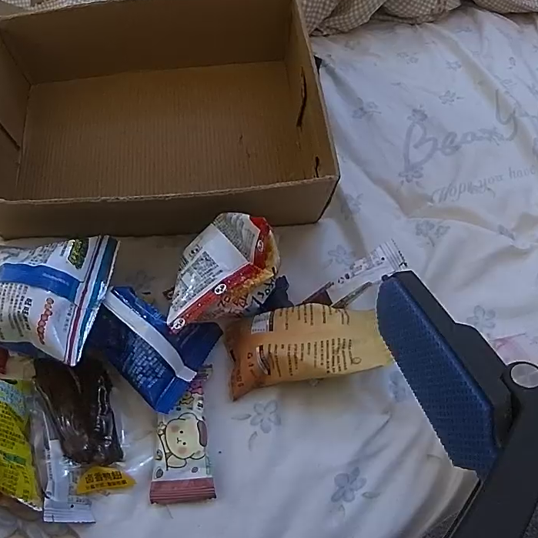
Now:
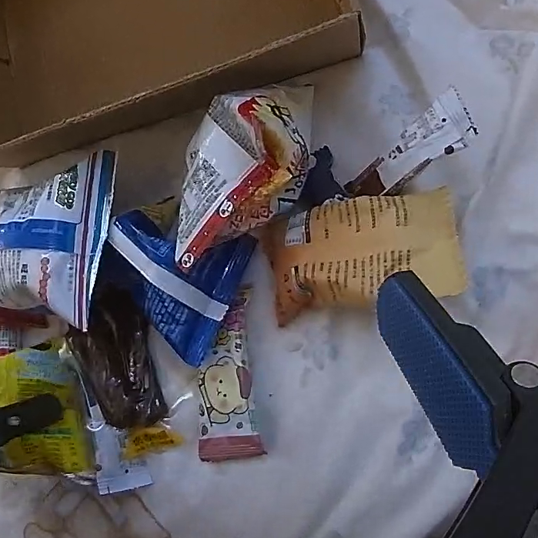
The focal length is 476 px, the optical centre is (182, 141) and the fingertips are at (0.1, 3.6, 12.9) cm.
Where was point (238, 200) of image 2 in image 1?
[231, 284]
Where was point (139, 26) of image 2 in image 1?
[145, 158]
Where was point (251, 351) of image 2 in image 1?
[207, 414]
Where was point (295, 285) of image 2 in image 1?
[258, 360]
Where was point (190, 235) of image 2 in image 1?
[185, 304]
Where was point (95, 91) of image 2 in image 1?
[102, 190]
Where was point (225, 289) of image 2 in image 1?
[195, 360]
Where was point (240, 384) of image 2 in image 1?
[199, 434]
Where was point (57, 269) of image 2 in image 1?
[58, 311]
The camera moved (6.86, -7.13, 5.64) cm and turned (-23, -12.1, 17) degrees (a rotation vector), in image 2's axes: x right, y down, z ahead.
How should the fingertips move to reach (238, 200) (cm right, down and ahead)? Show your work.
Same point in image 1: (231, 284)
Lens distortion: small
With the camera's turn undone = (231, 284) rotated by (23, 12.1, -17) degrees = (346, 57)
Parallax in y = 57 − 200 = -143 px
Pixels from centre = 57 − 141 = -84 px
Depth = (focal length × move down − pixels from centre × move ahead) / parallax = (476 × (-7.13) − (-84) × 5.64) / (-143) = (-3393.88 − (-473.76)) / (-143) = -2920.12 / (-143) = 20.4 cm
Right of the camera = (x − centre x) × depth / focal length = (238 − 182) × 20.4 / 476 = 2.4 cm
Down from the camera = (y − centre y) × depth / focal length = (200 − 141) × 20.4 / 476 = 2.5 cm
From the fingertips = (right, down, depth) − fingertips = (2.4, 2.5, 20.4) − (0.1, 3.6, 12.9) = (2.3, -1.1, 7.5) cm
Between the fingers? no
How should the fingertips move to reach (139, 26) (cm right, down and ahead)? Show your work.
Same point in image 1: (145, 158)
Lens distortion: small
With the camera's turn undone = (145, 158) rotated by (23, 12.1, -17) degrees = (224, -44)
Parallax in x = 224 − 139 = 85 px
Pixels from centre = 224 − 182 = 42 px
Depth = (focal length × move right − pixels from centre × move ahead) / parallax = (476 × 6.86 − 42 × 5.64) / 85 = (3265.36 − 236.88) / 85 = 3028.48 / 85 = 35.6 cm
Right of the camera ≈ -3.3 cm
Down from the camera ≈ -8.8 cm
From the fingertips = (right, down, depth) − fingertips = (-3.3, -8.8, 35.6) − (0.1, 3.6, 12.9) = (-3.4, -12.4, 22.7) cm
Between the fingers? no
